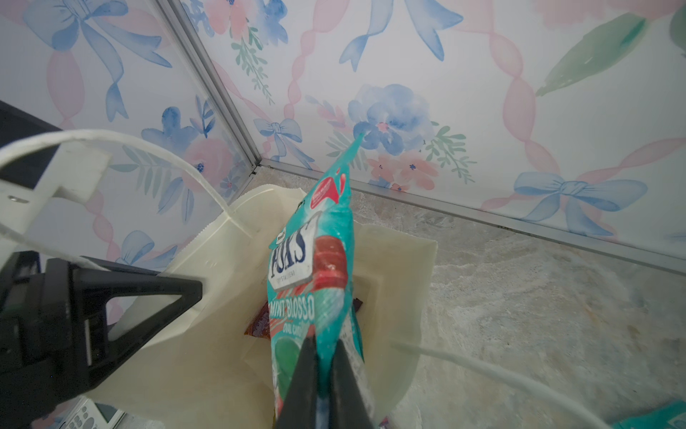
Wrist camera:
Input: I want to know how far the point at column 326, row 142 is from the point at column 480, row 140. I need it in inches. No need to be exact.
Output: approximately 12 in
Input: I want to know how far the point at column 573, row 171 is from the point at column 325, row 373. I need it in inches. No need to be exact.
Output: approximately 19 in
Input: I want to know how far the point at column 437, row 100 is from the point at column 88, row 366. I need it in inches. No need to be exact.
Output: approximately 18 in
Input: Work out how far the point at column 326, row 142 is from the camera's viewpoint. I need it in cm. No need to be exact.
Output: approximately 54 cm
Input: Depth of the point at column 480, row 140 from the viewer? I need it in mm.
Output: approximately 387 mm
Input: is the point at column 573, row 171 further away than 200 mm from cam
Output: yes
